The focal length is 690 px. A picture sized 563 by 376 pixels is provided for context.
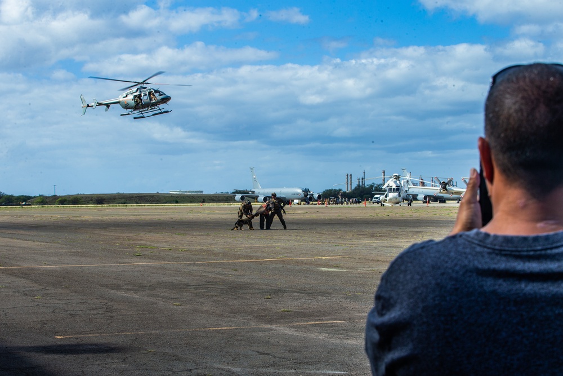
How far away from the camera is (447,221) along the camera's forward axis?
38.7 m

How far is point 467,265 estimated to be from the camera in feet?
5.51

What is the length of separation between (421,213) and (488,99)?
52.8 m

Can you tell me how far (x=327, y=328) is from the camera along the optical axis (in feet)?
27.0

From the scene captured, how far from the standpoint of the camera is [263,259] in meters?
17.0

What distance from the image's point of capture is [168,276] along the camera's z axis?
13.6 meters

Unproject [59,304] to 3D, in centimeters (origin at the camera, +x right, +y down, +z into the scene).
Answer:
(-324, 170, 1012)

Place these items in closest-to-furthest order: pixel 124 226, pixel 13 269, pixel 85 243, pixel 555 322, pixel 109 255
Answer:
pixel 555 322 < pixel 13 269 < pixel 109 255 < pixel 85 243 < pixel 124 226

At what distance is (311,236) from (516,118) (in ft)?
79.1

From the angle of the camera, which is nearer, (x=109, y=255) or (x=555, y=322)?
(x=555, y=322)

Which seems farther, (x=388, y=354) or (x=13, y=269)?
(x=13, y=269)

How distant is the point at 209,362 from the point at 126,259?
11478mm

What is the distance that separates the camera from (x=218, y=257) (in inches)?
691

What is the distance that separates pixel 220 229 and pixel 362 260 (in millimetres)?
16339

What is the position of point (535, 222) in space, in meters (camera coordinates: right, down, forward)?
(0.64, 0.09, 1.74)

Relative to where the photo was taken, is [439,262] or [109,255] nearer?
[439,262]

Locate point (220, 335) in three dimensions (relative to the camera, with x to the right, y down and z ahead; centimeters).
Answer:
(-69, 166, 781)

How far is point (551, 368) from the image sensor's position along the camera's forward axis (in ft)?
5.39

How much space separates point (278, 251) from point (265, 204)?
11859mm

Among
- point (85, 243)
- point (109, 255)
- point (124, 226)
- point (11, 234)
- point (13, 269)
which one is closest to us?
point (13, 269)

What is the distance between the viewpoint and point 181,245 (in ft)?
72.6

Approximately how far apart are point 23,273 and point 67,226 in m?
23.0

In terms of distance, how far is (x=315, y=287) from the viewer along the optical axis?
464 inches
